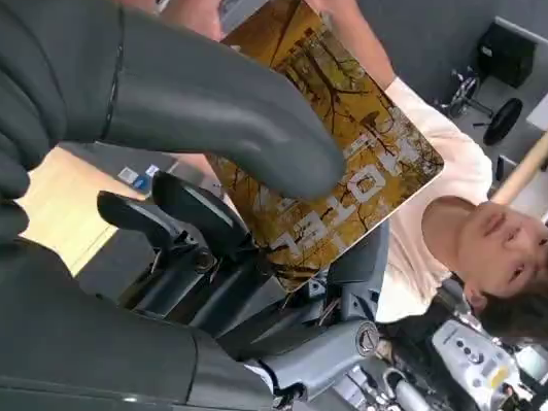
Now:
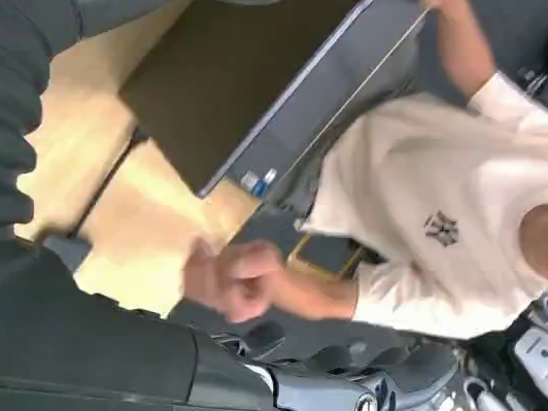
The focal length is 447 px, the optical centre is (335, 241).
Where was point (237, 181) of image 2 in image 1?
[113, 175]
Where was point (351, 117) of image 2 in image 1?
hidden
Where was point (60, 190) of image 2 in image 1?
out of view
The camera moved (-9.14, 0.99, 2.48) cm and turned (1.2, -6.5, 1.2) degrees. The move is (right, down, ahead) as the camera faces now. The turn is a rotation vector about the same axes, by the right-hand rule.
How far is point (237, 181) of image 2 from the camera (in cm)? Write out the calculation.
Match in image 1: (113, 175)
Lens distortion: small
Without the rotation = (113, 175) rotated by (-1.2, 6.5, -1.2) degrees = (172, 191)
Parallax in x = 172 − 237 = -65 px
Pixels from centre = 172 − 335 = -163 px
Depth = (focal length × move right − pixels from centre × move ahead) ÷ parallax = (447 × (-9.14) − (-163) × 2.48) ÷ (-65) = (-4085.58 − (-404.24)) ÷ (-65) = -3681.34 ÷ (-65) = 56.6 cm
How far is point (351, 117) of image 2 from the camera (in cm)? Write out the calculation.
Match in image 1: hidden, so can't triangulate
Estimated depth ≈ 91.8 cm
